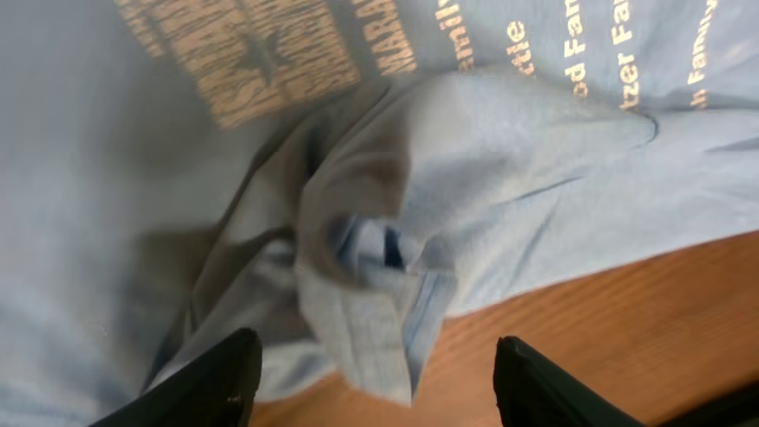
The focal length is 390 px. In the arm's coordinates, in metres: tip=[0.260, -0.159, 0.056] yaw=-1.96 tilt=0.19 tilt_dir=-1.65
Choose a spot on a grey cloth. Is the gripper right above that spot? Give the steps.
Grey cloth: pixel (154, 87)
Spot straight below the gripper: (350, 234)
Gap right in the image ≈ -0.062 m
Gap up in the image ≈ 0.058 m
Image right, in the arm's axes = (cos(yaw), sin(yaw)) = (cos(-1.96), sin(-1.96)) = (-0.379, -0.925)
Image up, in the arm's axes = (-sin(yaw), cos(yaw)) = (0.925, -0.379)
Move = gap right × image right + gap up × image up = -0.062 × (-0.379, -0.925) + 0.058 × (0.925, -0.379) = (0.077, 0.035) m
Goal = tip + move = (0.260, -0.159) + (0.077, 0.035) = (0.337, -0.124) m
Distance to move = √(0.077² + 0.035²) = 0.085 m
Lined up (within 0.02 m)? 0.085 ≥ 0.02, so no
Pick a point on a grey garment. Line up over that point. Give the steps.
Grey garment: pixel (478, 187)
Spot straight below the gripper: (350, 234)
Gap right in the image ≈ 0.050 m
Gap up in the image ≈ 0.020 m
Image right, in the arm's axes = (cos(yaw), sin(yaw)) = (cos(-1.96), sin(-1.96)) = (-0.379, -0.925)
Image up, in the arm's axes = (-sin(yaw), cos(yaw)) = (0.925, -0.379)
Move = gap right × image right + gap up × image up = 0.050 × (-0.379, -0.925) + 0.020 × (0.925, -0.379) = (0.000, -0.054) m
Goal = tip + move = (0.260, -0.159) + (0.000, -0.054) = (0.260, -0.213) m
Distance to move = √(0.000² + (-0.054)²) = 0.054 m
Lined up already (within 0.02 m)? 0.054 ≥ 0.02, so no
